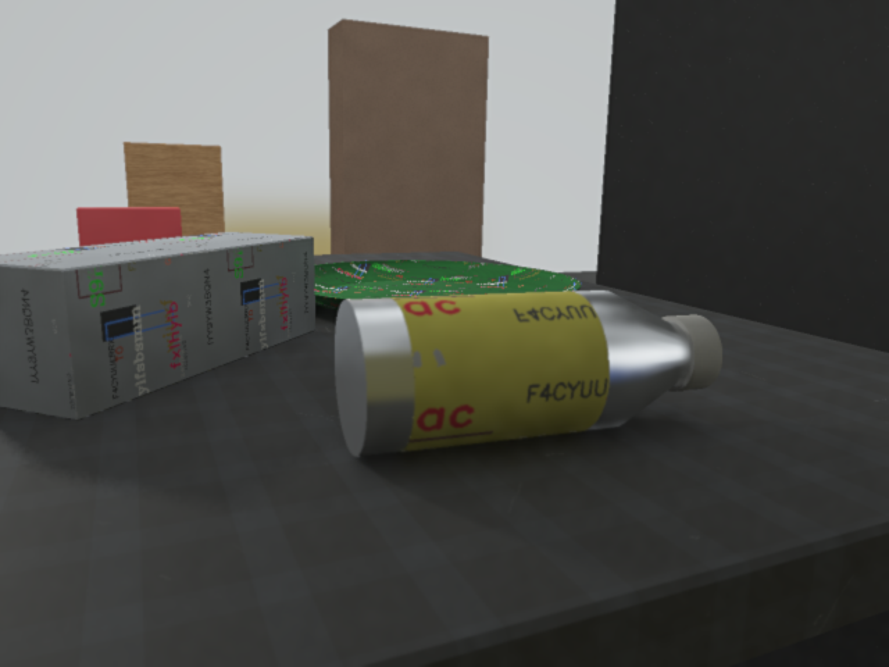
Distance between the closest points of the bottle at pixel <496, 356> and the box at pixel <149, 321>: 9.1 centimetres
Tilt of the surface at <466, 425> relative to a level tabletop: 61 deg
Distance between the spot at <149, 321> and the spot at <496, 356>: 15.7 centimetres
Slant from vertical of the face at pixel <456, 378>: 10 deg
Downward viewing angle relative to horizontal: 12 deg
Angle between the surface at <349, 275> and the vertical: 68 deg
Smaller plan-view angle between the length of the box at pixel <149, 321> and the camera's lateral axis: 70 deg
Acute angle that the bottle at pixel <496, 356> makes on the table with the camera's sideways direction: 20 deg
